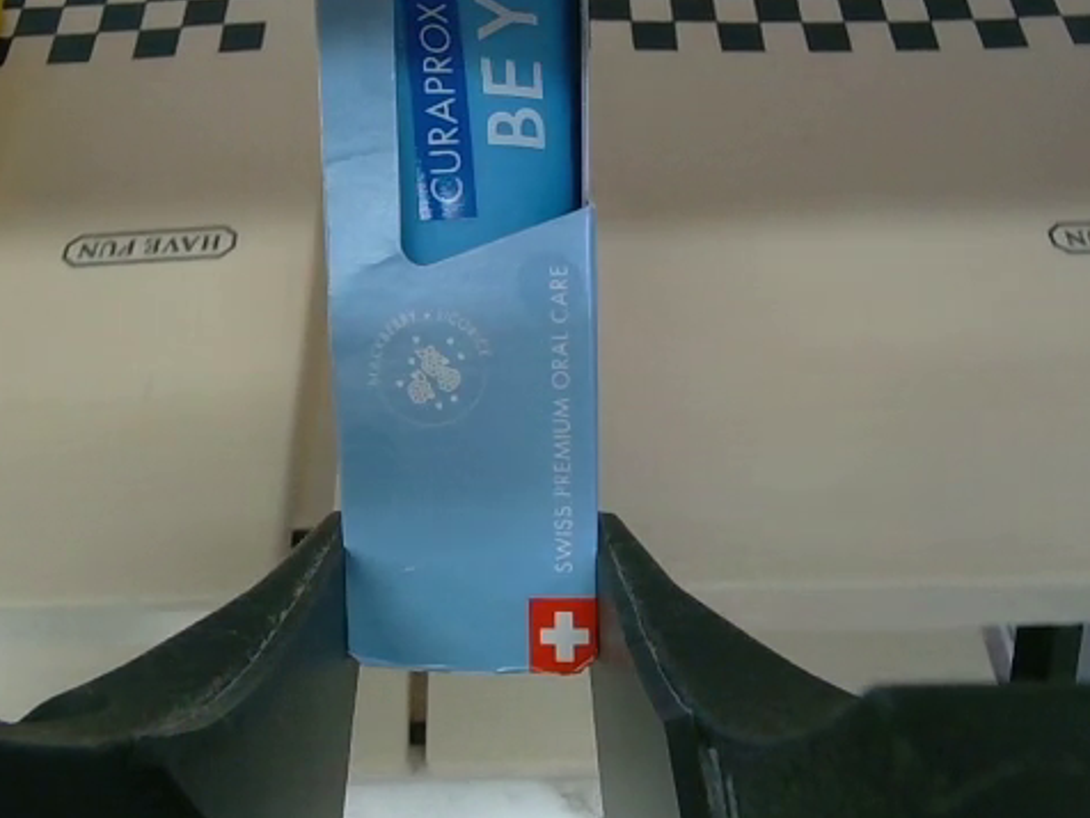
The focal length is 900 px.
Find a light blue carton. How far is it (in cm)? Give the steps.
Pixel: (452, 30)
Edge pixels: (329, 269), (594, 258)
Span in the image = √((594 - 329)² + (269 - 258)²) = 265 px
True span ≈ 3.6 cm
Depth = focal length · true span / span in the image = 900 · 3.6 / 265 = 12.2 cm
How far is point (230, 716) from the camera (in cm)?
7.1
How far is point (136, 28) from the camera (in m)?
0.252
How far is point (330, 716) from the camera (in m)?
0.108
